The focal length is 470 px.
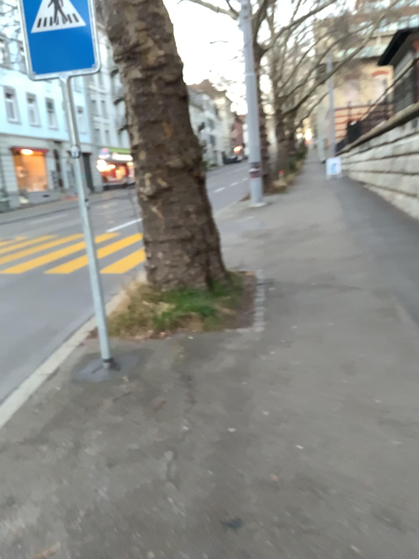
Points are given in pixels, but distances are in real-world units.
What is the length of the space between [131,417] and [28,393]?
1.41 m

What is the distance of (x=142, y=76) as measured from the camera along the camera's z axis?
4645 mm

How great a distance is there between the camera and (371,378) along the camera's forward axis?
3102mm

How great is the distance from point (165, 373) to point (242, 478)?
55.3 inches

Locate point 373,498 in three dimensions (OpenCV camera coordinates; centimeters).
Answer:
(72, 98, 206)

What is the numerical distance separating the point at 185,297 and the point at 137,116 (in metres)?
1.88

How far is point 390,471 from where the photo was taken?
220cm

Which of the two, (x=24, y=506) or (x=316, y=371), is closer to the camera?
(x=24, y=506)

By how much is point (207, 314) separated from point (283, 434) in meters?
2.09

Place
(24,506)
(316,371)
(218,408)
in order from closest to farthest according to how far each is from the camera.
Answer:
(24,506) → (218,408) → (316,371)

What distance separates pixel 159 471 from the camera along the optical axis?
244 centimetres

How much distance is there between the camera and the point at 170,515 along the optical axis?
213 centimetres

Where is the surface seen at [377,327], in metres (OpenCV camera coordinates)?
(1.41, 0.45, 3.91)

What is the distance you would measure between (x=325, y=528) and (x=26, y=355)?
349 cm

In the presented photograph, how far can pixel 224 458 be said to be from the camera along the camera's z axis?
2475 mm

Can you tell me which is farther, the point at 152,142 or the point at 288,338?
the point at 152,142

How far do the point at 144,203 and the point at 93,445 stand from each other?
279 cm

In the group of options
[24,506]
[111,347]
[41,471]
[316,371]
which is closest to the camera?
[24,506]

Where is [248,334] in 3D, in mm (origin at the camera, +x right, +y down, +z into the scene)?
(361, 544, 4215)

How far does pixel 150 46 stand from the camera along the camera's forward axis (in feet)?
15.2

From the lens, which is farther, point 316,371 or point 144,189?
point 144,189

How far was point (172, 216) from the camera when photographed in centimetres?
496

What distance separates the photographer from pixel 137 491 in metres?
2.32
